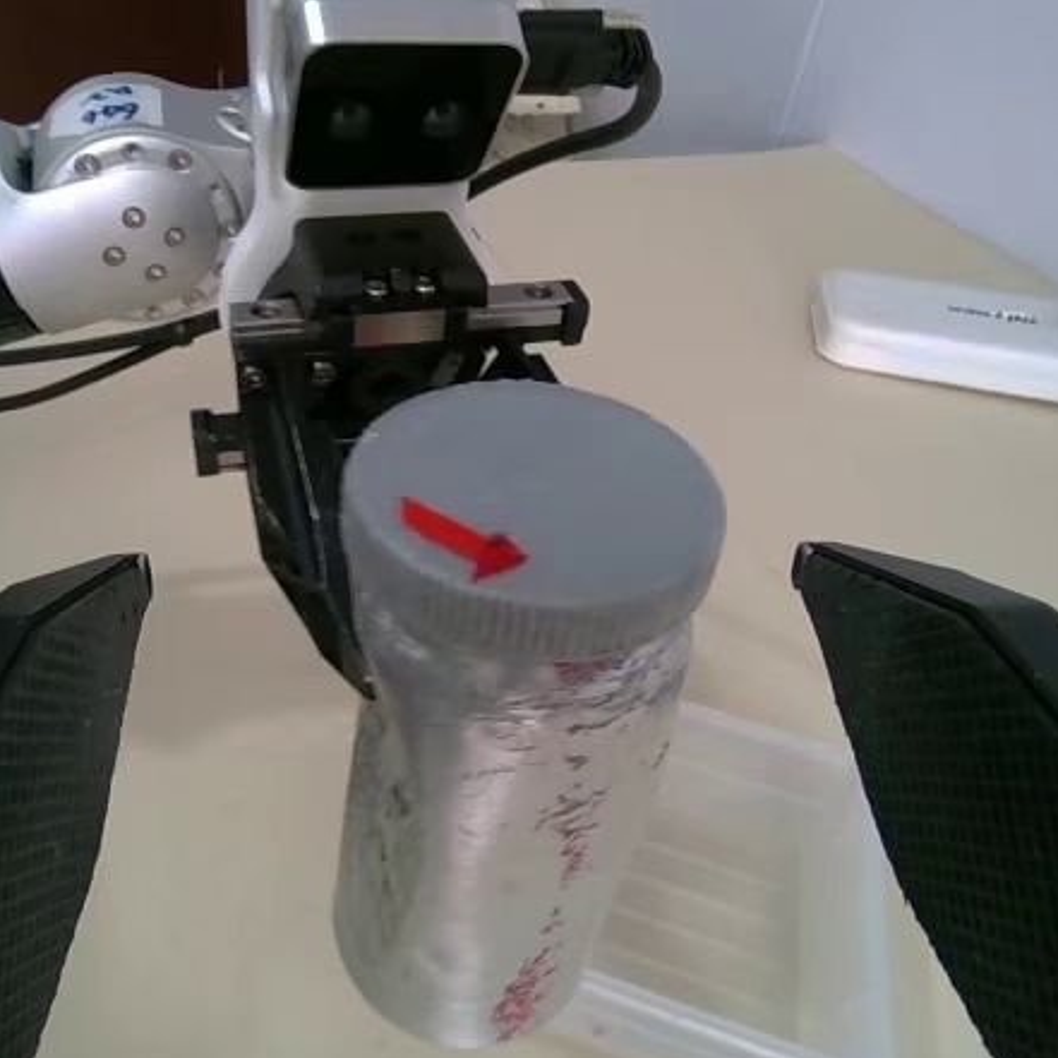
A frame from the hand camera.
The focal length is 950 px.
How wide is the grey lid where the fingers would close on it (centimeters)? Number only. 4.7
